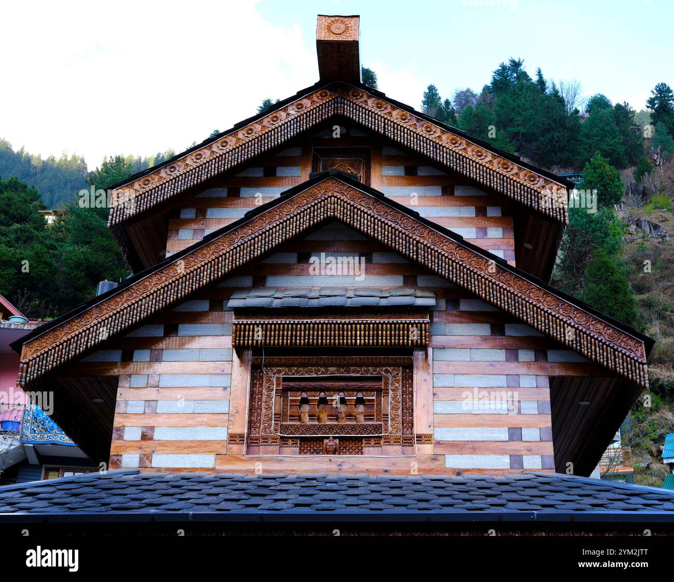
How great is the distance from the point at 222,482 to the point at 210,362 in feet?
6.29

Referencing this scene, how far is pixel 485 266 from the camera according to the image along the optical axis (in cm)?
939

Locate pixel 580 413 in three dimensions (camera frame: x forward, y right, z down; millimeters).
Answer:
(10898, 3493, 1763)

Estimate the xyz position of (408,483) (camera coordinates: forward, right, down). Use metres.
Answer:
(8.34, 0.78, 2.11)

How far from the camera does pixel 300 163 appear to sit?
12.4 m

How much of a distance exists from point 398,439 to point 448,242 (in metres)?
2.54

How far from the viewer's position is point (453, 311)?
32.5 ft

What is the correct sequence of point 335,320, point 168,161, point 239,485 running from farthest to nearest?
1. point 168,161
2. point 335,320
3. point 239,485

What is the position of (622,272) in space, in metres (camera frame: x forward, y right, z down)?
(51.16, 19.18, -1.24)

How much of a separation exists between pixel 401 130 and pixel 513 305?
12.3 ft

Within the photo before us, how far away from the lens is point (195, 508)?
7055 mm

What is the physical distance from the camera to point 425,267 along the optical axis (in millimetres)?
9953

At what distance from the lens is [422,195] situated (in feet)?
39.2

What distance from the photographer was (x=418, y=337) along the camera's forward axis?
955cm

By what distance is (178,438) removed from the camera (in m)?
9.38

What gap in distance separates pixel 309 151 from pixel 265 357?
4129 mm

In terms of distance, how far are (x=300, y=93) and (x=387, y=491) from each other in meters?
6.80

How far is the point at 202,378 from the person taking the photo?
975 cm

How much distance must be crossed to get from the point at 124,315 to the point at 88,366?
950 mm

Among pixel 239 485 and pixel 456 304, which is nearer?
pixel 239 485
